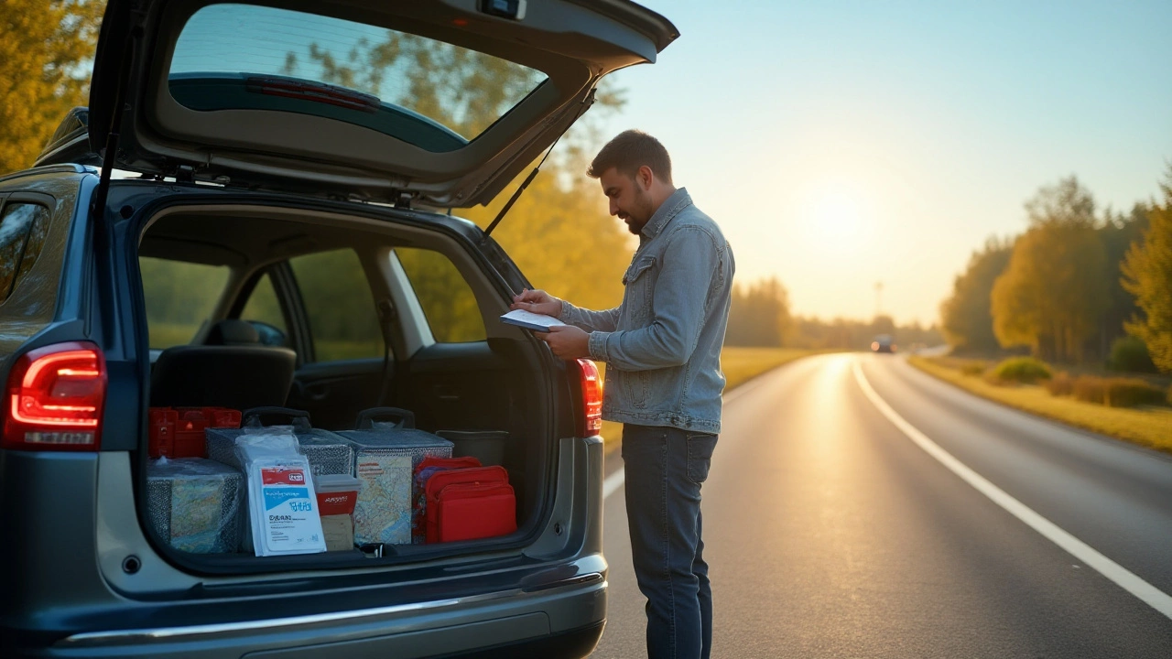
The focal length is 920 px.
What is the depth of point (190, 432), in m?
3.334
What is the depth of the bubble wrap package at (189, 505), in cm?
274.0
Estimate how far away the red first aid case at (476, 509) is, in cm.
314.3
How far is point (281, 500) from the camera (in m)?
2.770
